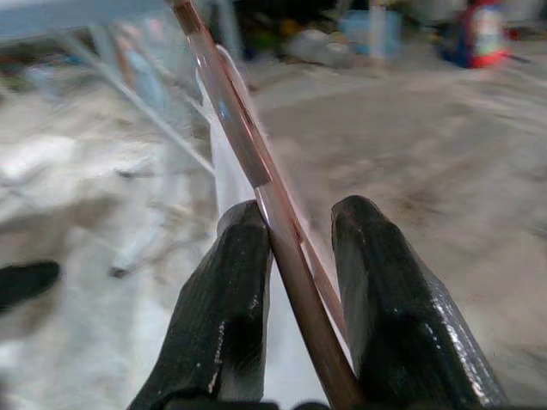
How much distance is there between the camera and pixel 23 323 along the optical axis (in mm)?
973

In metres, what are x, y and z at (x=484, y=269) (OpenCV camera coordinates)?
(0.562, 0.172, 0.932)

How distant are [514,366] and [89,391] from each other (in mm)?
1000

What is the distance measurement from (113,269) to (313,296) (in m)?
1.118

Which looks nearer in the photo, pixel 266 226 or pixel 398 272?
pixel 398 272

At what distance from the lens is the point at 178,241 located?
43.91 inches

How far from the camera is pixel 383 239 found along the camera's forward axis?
70 mm

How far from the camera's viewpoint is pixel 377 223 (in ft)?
0.247

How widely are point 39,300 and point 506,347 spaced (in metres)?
1.241

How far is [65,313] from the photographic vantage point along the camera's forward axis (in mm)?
978

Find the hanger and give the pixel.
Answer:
(248,153)

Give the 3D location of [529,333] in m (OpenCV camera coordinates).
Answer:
(0.609, 0.305, 0.837)

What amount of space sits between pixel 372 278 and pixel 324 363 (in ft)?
0.071

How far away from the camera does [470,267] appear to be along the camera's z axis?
93.8cm

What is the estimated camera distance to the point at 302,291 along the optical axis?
7.9cm

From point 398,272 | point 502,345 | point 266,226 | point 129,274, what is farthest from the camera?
point 129,274

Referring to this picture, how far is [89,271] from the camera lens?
3.506ft

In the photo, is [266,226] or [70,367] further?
[70,367]
